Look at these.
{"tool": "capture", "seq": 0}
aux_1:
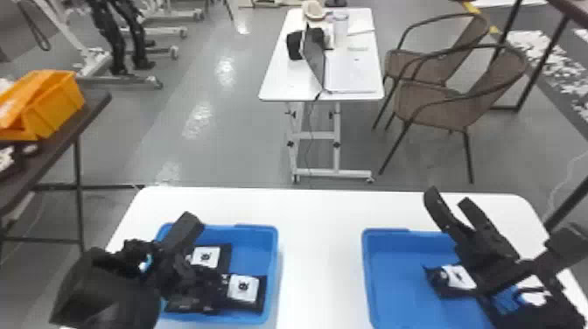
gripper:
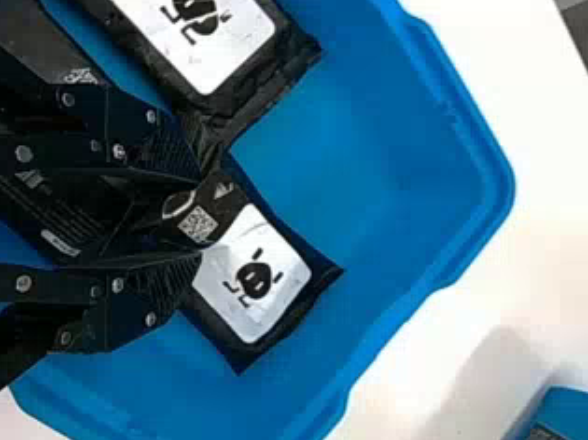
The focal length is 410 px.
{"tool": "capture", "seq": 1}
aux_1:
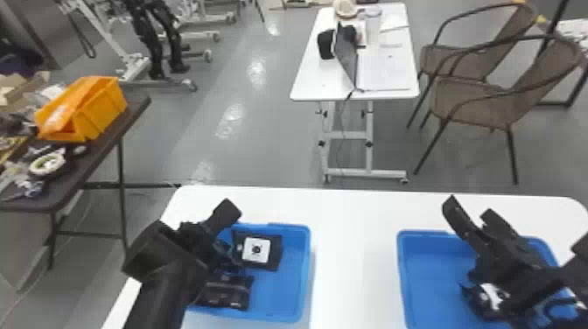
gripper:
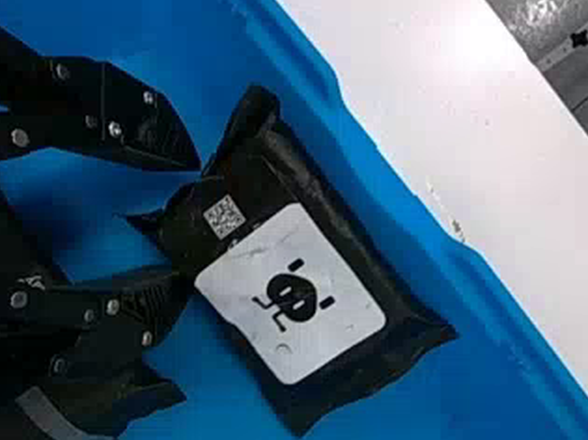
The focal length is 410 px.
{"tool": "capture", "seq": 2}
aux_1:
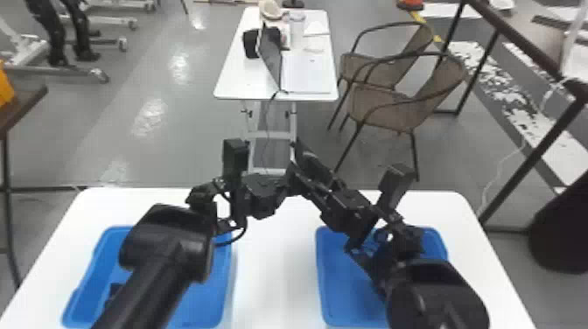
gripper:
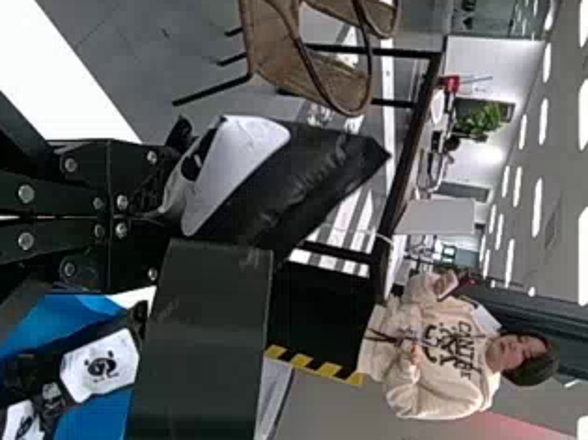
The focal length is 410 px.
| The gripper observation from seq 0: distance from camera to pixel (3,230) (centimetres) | 20.8 |
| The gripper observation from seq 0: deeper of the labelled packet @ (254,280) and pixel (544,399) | pixel (544,399) |
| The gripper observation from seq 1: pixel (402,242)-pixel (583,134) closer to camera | pixel (402,242) |
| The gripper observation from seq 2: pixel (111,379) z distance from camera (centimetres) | 39.8 |
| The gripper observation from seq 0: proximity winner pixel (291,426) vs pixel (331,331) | pixel (291,426) |
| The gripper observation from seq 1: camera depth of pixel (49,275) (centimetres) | 16.9 |
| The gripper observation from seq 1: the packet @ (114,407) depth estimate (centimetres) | 16.7 |
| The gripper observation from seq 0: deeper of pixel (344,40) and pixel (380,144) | pixel (380,144) |
